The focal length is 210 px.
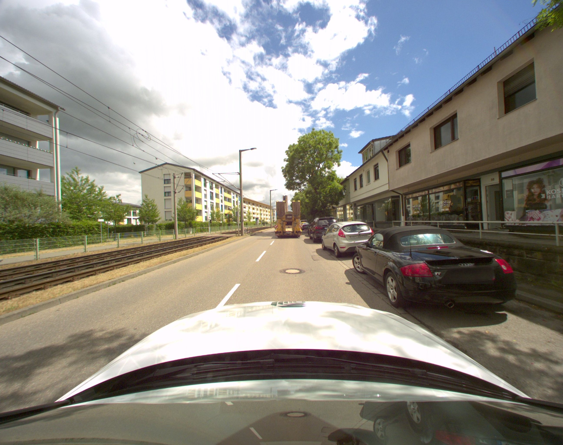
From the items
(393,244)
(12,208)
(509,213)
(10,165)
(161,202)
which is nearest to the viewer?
(393,244)

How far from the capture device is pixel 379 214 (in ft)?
63.4

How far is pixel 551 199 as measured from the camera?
23.2 ft

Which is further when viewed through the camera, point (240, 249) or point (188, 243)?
point (188, 243)

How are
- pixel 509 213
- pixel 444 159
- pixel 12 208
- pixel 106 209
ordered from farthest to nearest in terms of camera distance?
pixel 106 209, pixel 12 208, pixel 444 159, pixel 509 213

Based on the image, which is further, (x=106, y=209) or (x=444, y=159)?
(x=106, y=209)

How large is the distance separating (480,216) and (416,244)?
8.60 meters

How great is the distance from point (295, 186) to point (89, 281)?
27233 millimetres

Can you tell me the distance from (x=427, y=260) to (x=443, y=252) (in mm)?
314

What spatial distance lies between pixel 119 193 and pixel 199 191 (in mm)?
28241

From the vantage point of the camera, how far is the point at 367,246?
528cm

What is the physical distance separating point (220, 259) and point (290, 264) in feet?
10.5

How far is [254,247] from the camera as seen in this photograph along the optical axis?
42.3 ft

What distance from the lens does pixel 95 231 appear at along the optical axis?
1996 cm

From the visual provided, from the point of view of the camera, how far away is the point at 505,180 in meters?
8.54

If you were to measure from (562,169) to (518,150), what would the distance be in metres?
1.25

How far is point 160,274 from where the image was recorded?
6.50 m

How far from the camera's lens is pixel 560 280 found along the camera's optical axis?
368 centimetres

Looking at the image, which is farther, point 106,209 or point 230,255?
point 106,209

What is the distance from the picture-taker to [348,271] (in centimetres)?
637

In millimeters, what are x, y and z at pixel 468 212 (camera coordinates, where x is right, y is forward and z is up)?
(8413, 9680, 407)

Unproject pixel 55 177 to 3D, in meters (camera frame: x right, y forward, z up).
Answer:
(-22.24, 20.34, 4.14)

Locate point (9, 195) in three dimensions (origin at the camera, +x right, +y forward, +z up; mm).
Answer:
(-18543, 14148, 1742)
